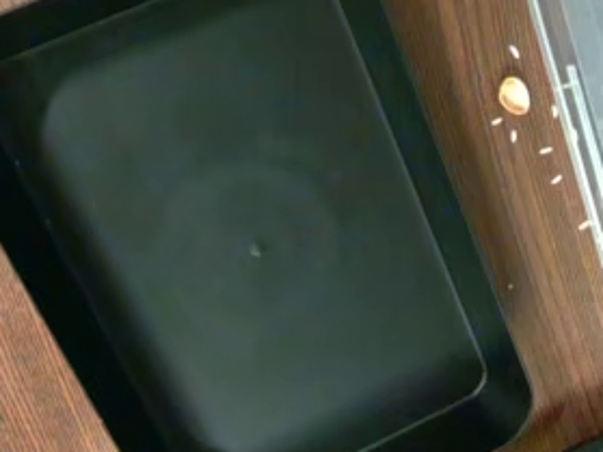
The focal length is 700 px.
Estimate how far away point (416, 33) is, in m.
0.347
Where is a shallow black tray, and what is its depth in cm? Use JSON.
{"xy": [176, 113], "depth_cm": 32.9}
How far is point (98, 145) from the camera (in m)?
0.325
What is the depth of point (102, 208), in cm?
33.0
